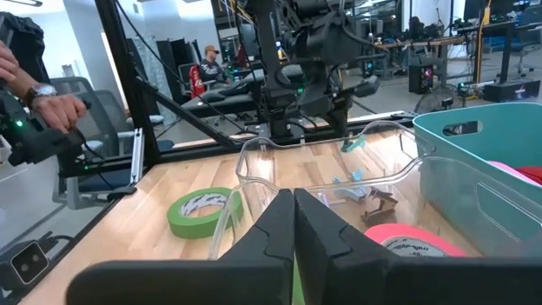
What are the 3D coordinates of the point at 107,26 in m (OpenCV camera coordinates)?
(-0.370, -0.285, 0.629)

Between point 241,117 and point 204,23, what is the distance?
4165 mm

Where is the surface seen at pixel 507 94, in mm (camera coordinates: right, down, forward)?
(2923, -718, 3488)

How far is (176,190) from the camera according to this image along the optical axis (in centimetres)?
59.5

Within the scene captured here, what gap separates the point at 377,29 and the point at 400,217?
5051 millimetres

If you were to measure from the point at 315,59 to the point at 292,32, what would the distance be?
0.078 meters

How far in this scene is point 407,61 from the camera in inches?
175.41

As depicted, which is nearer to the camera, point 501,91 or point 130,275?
point 130,275

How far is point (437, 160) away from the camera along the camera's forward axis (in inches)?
13.72

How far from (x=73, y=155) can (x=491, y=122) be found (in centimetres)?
94.3

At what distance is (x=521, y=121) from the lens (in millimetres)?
411

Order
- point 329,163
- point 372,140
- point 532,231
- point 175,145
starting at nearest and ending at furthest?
1. point 532,231
2. point 329,163
3. point 372,140
4. point 175,145

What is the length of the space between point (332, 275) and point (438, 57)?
4.980m

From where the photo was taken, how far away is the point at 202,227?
41.8cm

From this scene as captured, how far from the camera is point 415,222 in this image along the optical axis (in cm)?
38.5

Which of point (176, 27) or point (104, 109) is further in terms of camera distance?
point (176, 27)

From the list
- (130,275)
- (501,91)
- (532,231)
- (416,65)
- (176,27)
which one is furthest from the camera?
(176,27)

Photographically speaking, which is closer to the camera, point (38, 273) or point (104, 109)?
point (38, 273)

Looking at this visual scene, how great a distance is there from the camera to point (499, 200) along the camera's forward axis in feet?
0.837

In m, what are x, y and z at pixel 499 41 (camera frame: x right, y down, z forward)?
(2.978, -1.446, 3.676)

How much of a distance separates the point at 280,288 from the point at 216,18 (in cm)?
522.6

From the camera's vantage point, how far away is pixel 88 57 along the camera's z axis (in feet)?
12.818

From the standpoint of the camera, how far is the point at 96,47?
402.8 centimetres
